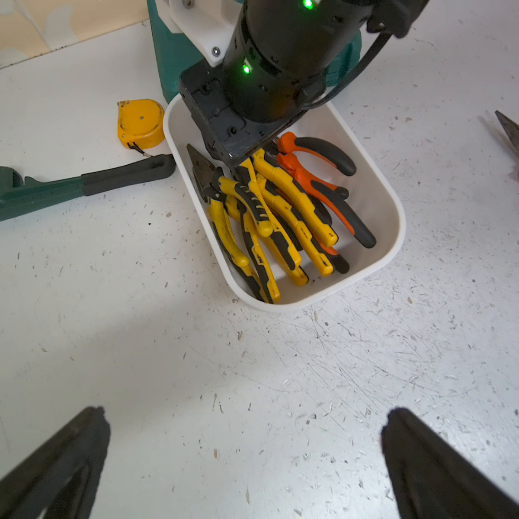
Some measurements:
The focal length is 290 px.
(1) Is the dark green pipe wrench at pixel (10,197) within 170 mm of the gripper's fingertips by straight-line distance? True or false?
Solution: false
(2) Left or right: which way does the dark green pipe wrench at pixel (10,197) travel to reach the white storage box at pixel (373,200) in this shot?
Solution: right
